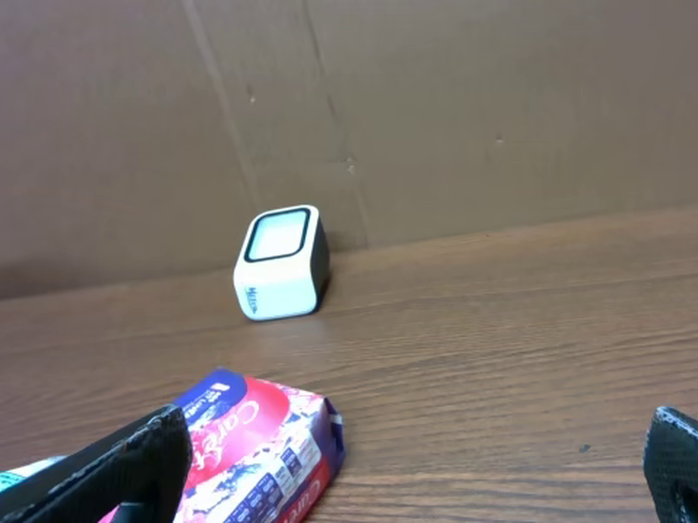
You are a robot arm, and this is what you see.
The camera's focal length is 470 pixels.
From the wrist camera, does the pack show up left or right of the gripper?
Easy: left.
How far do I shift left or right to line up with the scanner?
Maybe 5.8 inches to the left.
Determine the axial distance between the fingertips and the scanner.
About 15.4 inches along the axis.
